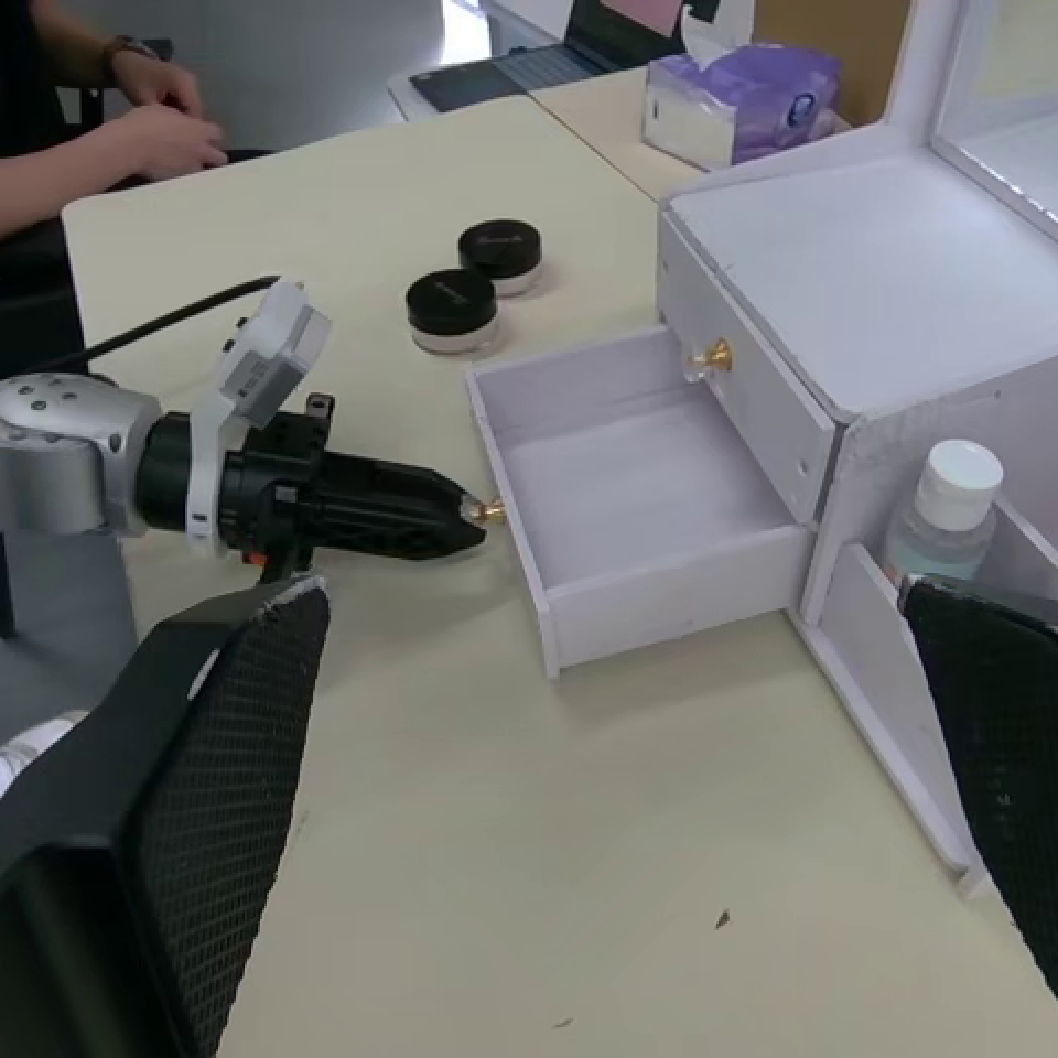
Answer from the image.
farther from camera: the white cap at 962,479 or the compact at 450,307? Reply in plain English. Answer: The compact is further away.
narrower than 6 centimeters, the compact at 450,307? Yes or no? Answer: Yes
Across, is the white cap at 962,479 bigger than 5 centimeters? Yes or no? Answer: No
